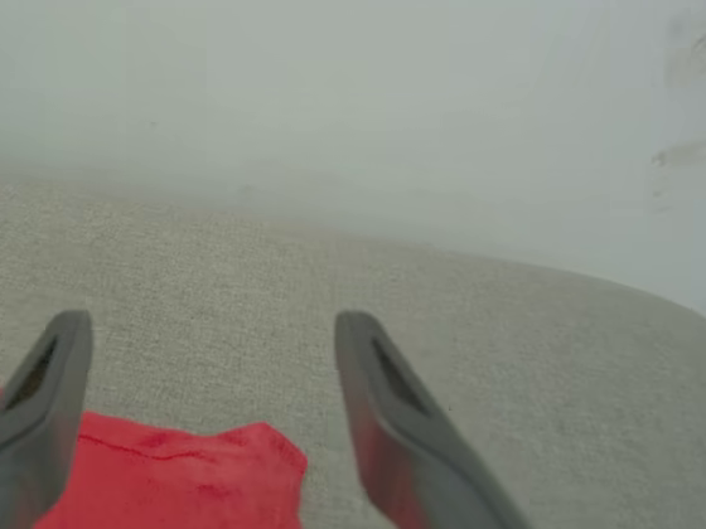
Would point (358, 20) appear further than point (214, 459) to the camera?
Yes

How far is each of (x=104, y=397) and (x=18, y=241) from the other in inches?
4.95

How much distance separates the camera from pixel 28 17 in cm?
47.3

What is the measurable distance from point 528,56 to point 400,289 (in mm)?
254

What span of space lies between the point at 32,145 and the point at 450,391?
0.451 metres

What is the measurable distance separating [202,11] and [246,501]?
1.302ft

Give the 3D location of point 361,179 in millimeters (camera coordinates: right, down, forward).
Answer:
(5, -78, 578)

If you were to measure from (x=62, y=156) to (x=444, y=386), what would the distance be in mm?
429

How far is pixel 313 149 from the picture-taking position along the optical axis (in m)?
0.559

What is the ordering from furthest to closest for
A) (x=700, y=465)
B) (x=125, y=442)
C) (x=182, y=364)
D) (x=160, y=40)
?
1. (x=160, y=40)
2. (x=700, y=465)
3. (x=182, y=364)
4. (x=125, y=442)

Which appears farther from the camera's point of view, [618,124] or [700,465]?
[618,124]

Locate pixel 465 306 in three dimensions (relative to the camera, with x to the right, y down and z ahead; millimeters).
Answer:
(61, 24, 372)

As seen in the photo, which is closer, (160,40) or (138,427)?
(138,427)

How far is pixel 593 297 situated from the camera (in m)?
0.425

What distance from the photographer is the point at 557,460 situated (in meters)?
0.294

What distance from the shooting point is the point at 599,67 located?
1.741 feet

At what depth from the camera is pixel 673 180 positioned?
591 millimetres

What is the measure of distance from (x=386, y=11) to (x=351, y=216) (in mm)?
183

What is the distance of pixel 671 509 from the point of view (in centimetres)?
29.2

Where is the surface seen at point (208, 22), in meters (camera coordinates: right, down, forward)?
(-0.114, -0.195, 0.487)

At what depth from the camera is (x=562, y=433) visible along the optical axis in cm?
30.9

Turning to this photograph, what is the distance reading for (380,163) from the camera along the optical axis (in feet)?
1.870

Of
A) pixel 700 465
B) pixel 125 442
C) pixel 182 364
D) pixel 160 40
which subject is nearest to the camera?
pixel 125 442
